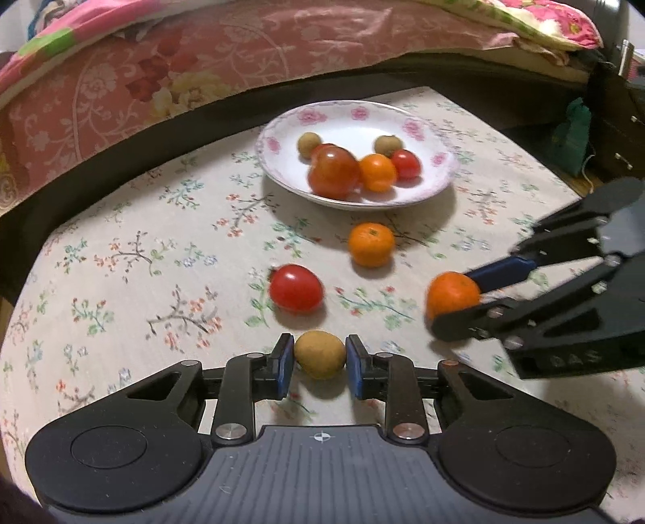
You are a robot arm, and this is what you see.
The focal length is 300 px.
Input: Quick one: depth of the floral plate near x=350, y=124, in meters?
Output: The z-distance from the camera to the floral plate near x=350, y=124 is 0.310 m.
Input: What gripper opening do I need for the tan round fruit near x=319, y=352, in meters?
Output: Side to side, the width of the tan round fruit near x=319, y=352 is about 0.025 m.
Input: width of the small red tomato near x=296, y=290, in meters?
Output: The small red tomato near x=296, y=290 is roughly 0.033 m across.
Input: The small red tomato near x=296, y=290 or the tan round fruit near x=319, y=352, farther from camera?
Output: Seen from the camera, of the small red tomato near x=296, y=290 and the tan round fruit near x=319, y=352 the further one is the small red tomato.
Input: Report the depth value at the orange tomato near x=377, y=168. Measure in meters.
Output: The distance from the camera to the orange tomato near x=377, y=168 is 0.232 m.
